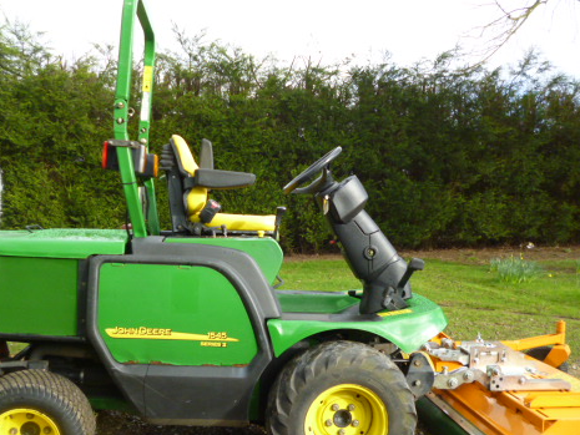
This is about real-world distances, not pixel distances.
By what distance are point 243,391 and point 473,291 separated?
5.41 m

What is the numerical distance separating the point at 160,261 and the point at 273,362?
2.45 feet

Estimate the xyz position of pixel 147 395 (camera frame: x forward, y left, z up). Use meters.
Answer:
(2.67, 0.67, -0.84)

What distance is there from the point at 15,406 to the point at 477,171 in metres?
9.00

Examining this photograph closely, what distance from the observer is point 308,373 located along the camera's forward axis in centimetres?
259

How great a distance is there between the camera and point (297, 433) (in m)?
2.57

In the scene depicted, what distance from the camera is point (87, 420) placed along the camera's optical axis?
2.60 meters

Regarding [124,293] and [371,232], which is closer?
[124,293]

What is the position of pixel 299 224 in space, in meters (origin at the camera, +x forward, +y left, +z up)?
(9.75, -0.17, -0.13)

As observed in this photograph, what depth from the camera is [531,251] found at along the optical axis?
10338 millimetres

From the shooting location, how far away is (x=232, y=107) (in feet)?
30.9

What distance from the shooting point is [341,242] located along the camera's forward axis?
10.5ft

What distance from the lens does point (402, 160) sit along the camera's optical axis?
976cm

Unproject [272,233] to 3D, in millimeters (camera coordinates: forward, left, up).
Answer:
(3603, 110, -104)

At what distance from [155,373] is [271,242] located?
83 cm

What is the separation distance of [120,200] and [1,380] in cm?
686

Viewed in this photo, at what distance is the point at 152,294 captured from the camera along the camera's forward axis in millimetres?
2670

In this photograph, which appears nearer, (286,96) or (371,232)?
(371,232)

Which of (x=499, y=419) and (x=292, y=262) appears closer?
(x=499, y=419)

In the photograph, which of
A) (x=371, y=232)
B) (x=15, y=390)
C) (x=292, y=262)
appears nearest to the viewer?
(x=15, y=390)

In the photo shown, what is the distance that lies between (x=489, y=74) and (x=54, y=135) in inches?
296

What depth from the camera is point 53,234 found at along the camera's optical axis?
118 inches

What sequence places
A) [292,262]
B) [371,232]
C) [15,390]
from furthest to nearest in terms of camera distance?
[292,262] > [371,232] > [15,390]
